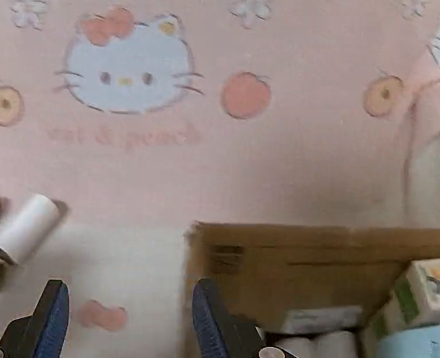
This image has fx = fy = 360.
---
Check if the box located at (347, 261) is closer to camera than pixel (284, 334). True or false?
true

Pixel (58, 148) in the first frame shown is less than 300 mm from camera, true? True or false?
false

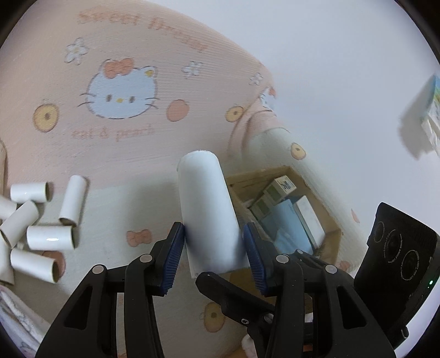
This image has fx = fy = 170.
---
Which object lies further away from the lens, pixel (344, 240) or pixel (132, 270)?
pixel (344, 240)

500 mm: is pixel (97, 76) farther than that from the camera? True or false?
false

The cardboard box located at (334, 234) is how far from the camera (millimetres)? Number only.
365

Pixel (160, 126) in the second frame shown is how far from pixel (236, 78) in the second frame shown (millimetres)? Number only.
296

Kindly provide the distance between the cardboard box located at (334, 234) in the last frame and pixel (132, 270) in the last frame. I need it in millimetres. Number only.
476

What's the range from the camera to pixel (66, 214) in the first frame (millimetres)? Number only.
499

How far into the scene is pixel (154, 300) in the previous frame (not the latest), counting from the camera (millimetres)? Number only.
421

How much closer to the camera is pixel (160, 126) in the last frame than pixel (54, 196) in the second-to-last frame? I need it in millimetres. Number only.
73

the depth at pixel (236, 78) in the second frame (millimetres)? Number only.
483

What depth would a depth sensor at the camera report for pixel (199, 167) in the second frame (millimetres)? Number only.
139

